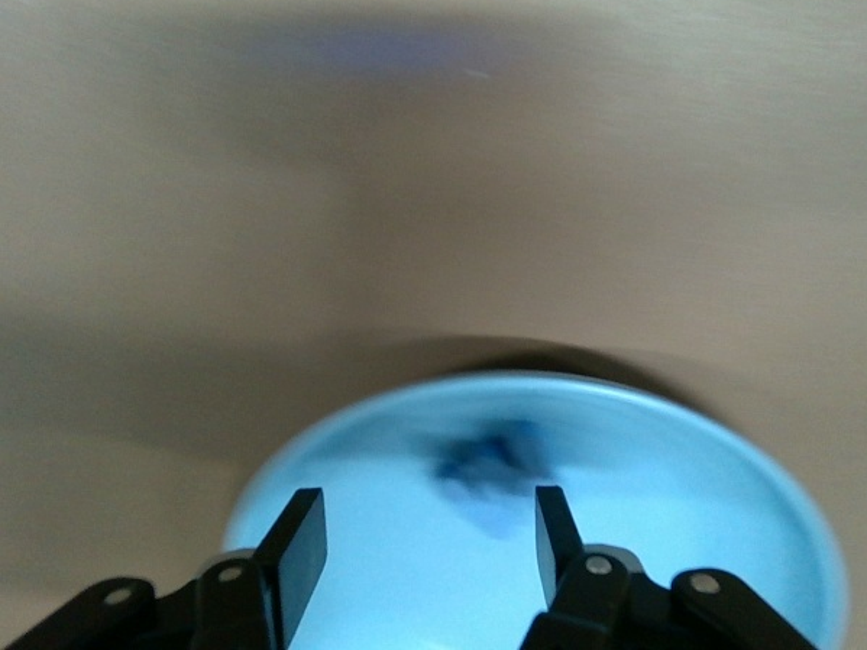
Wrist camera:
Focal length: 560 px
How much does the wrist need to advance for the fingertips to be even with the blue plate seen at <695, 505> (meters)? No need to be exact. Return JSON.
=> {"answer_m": 0.01}
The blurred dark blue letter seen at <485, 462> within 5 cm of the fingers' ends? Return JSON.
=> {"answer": true}
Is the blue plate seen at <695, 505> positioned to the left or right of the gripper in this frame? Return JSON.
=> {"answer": "right"}
